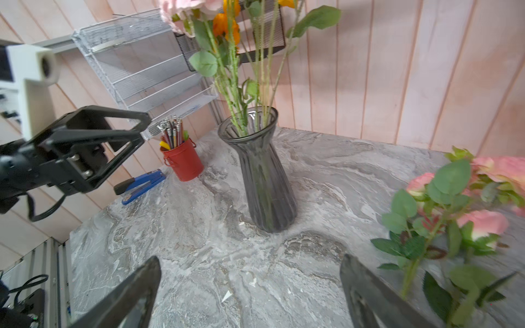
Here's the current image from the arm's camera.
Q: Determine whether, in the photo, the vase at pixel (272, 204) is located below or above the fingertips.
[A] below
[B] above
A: [B] above
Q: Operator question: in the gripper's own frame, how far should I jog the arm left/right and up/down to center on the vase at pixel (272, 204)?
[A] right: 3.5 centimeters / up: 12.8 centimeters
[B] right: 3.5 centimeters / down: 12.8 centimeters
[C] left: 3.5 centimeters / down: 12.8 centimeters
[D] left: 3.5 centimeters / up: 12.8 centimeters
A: [B] right: 3.5 centimeters / down: 12.8 centimeters
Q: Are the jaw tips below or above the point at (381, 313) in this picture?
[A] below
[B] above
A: [B] above
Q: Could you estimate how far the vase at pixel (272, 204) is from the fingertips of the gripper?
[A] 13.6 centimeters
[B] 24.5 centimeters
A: [B] 24.5 centimeters
